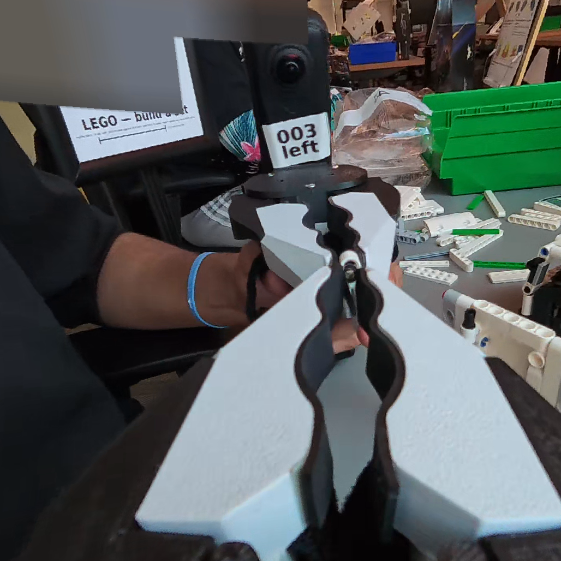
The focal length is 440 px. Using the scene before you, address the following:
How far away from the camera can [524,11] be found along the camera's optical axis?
1.079m

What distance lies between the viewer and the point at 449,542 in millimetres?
59

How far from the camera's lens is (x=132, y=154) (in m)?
0.607

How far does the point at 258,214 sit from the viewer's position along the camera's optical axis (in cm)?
22.8

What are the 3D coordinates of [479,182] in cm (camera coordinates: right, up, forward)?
(26.8, 12.9, 55.5)

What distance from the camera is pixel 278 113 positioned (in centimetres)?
26.6

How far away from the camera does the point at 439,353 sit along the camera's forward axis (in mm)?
90

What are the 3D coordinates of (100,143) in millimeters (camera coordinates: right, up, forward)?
(-198, 155, 574)

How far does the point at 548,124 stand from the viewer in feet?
1.659

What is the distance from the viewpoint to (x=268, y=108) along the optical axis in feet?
0.862

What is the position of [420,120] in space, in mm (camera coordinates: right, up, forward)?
(200, 218, 600)

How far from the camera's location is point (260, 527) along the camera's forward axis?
0.065 m

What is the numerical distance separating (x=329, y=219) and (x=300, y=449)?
166 mm
